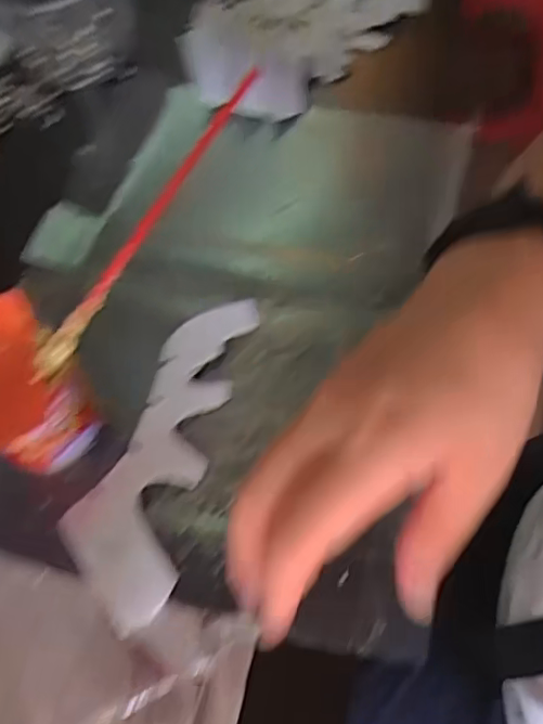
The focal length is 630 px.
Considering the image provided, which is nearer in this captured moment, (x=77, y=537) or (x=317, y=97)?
(x=77, y=537)

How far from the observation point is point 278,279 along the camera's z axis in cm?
49.8

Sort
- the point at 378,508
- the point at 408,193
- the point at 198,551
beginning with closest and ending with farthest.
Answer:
the point at 378,508 < the point at 198,551 < the point at 408,193

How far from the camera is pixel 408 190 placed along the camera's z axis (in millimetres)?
491

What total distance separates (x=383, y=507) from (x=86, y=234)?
40.4cm

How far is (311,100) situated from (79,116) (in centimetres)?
22.3

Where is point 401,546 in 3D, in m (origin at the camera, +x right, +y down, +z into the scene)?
(0.044, 0.063, 0.204)

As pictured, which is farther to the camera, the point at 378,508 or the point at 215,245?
the point at 215,245

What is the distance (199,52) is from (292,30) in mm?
93

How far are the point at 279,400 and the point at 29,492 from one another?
0.556 ft

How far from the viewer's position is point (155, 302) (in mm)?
490

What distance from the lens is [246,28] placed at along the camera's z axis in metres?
0.600

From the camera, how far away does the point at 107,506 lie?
394 millimetres

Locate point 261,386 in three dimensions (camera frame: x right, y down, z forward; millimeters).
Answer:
(-6, 18, 433)

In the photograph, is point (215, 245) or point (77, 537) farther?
point (215, 245)

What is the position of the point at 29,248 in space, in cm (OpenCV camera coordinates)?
(-18.7, -8.7, 52.0)

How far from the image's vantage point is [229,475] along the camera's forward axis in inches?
15.83

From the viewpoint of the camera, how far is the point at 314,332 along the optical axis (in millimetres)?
449

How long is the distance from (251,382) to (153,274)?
130 mm

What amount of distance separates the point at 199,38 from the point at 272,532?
54.1 centimetres

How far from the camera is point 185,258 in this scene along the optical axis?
1.698ft

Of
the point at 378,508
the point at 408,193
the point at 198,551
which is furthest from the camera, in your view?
the point at 408,193

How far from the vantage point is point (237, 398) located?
42.9 centimetres
